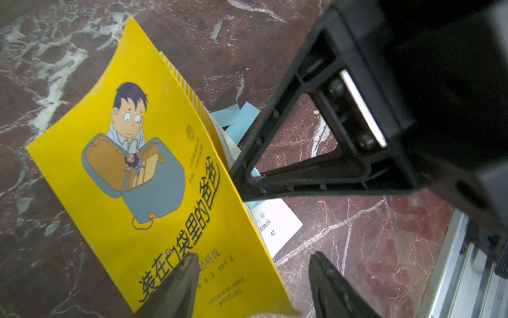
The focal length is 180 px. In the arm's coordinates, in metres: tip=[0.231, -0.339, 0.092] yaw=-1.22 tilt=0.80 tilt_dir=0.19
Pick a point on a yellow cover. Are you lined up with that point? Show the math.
Yellow cover: pixel (138, 179)
Going straight down, the gripper lands at: (240, 242)
Error right in the image ~ -0.087 m
Error up in the image ~ 0.049 m
Image right, in the arm's axes = (cos(yaw), sin(yaw)) = (cos(-1.22), sin(-1.22)) = (0.344, -0.939)
Image up, in the arm's axes = (-sin(yaw), cos(yaw)) = (0.939, 0.344)
Move = error right * image right + error up * image up = -0.087 * (0.344, -0.939) + 0.049 * (0.939, 0.344) = (0.016, 0.099) m
Target = tip + move = (0.231, -0.339) + (0.016, 0.099) = (0.247, -0.240) m
Distance to move = sqrt(0.016**2 + 0.099**2) = 0.100 m
Lined up (within 0.02 m)? 0.100 >= 0.02, so no
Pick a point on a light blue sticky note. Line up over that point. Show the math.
Light blue sticky note: pixel (247, 114)
Going straight down, the gripper lands at: (240, 242)
Error right in the image ~ 0.005 m
Error up in the image ~ 0.128 m
Image right, in the arm's axes = (cos(yaw), sin(yaw)) = (cos(-1.22), sin(-1.22)) = (0.344, -0.939)
Image up, in the arm's axes = (-sin(yaw), cos(yaw)) = (0.939, 0.344)
Move = error right * image right + error up * image up = 0.005 * (0.344, -0.939) + 0.128 * (0.939, 0.344) = (0.122, 0.039) m
Target = tip + move = (0.231, -0.339) + (0.122, 0.039) = (0.353, -0.300) m
Distance to move = sqrt(0.122**2 + 0.039**2) = 0.128 m
Lined up before moving (within 0.02 m)? 0.128 >= 0.02, so no
